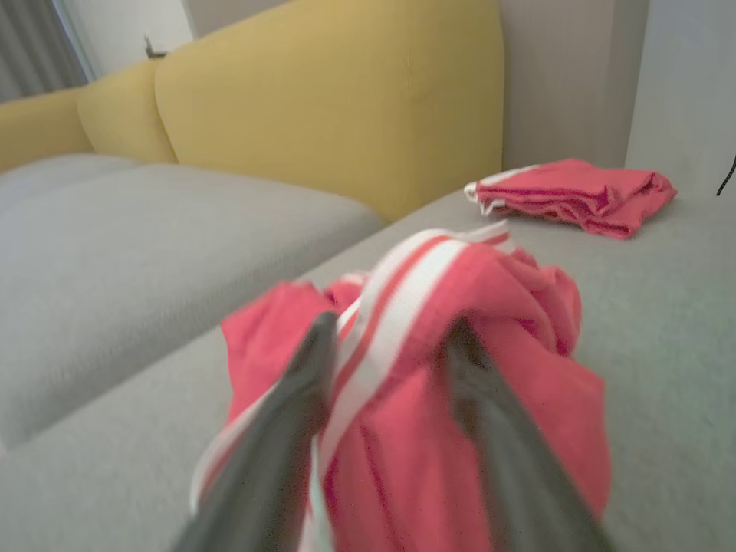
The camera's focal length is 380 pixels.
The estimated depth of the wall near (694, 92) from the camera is 73.0 centimeters.
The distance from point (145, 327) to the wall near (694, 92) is 107.1 centimeters.
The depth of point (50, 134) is 207.9 centimeters.
